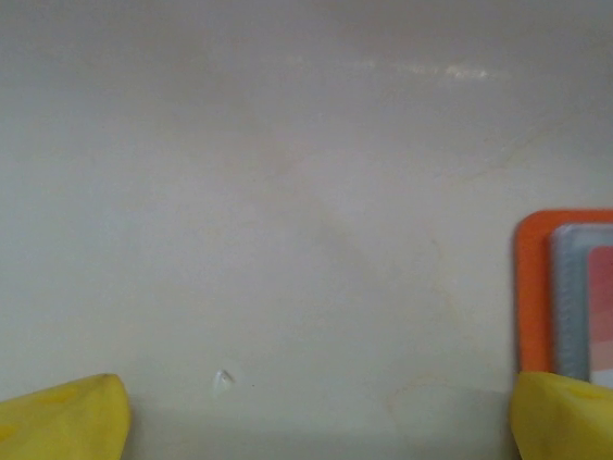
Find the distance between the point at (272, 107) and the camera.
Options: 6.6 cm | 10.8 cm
10.8 cm
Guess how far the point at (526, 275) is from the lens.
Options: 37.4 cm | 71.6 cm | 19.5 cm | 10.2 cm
10.2 cm
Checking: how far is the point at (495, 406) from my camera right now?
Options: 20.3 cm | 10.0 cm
10.0 cm
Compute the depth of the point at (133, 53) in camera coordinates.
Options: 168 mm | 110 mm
110 mm
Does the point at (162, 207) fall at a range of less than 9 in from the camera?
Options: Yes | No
Yes
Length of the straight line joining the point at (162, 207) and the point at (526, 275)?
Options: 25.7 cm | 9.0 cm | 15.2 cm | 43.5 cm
9.0 cm
